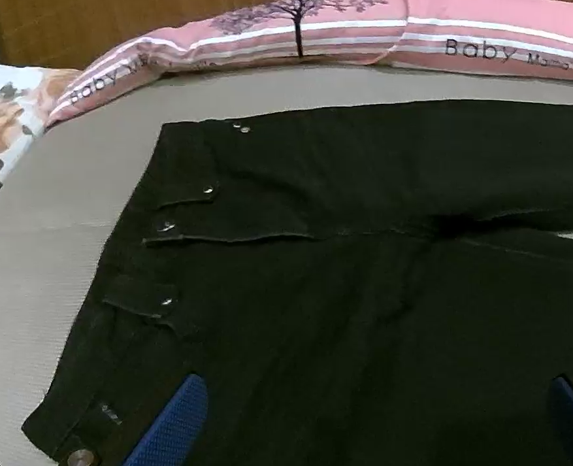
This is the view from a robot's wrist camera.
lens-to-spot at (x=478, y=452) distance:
0.156 m
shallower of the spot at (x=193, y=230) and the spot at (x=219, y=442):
the spot at (x=219, y=442)
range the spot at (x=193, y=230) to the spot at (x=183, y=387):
0.210 m
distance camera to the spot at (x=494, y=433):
0.160 m
